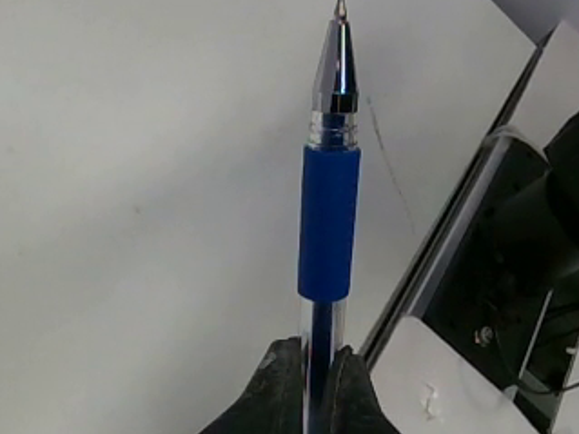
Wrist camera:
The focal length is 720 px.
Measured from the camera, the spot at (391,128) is 48.6 centimeters away.
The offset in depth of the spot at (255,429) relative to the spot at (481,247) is -35.4 centimeters.
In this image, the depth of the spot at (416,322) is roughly 40.4 centimeters.
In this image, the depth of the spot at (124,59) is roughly 40.4 centimeters.
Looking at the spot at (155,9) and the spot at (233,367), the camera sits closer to the spot at (233,367).
